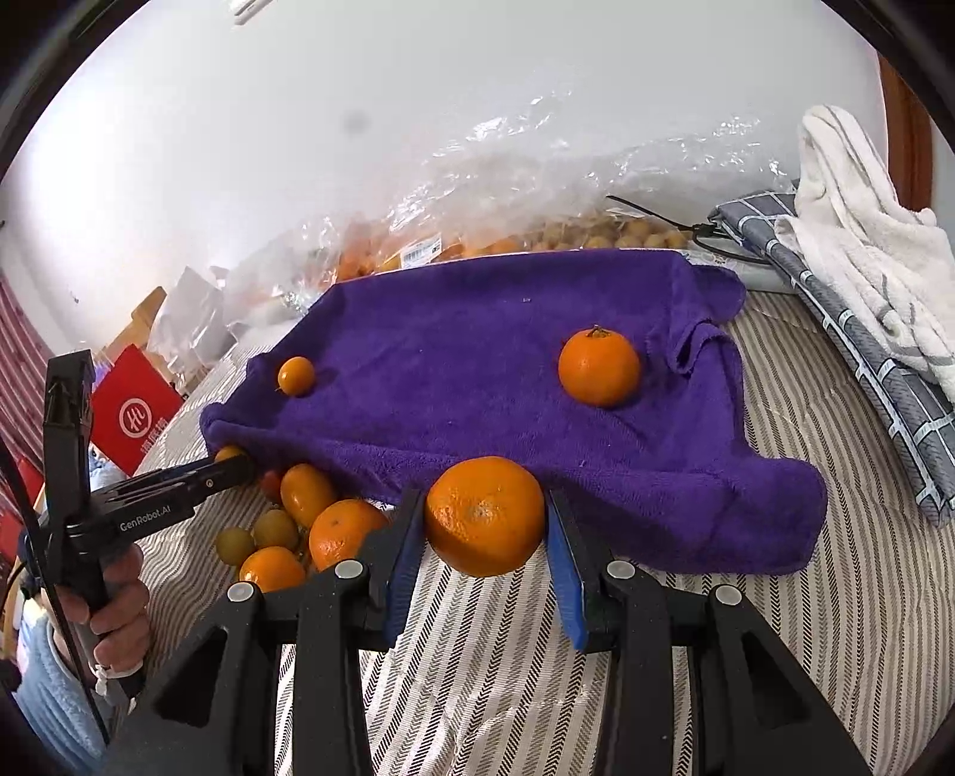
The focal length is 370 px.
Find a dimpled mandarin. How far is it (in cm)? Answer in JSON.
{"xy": [485, 515], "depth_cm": 10.0}
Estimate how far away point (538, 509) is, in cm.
10.7
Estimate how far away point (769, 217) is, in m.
0.204
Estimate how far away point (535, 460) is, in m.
0.174
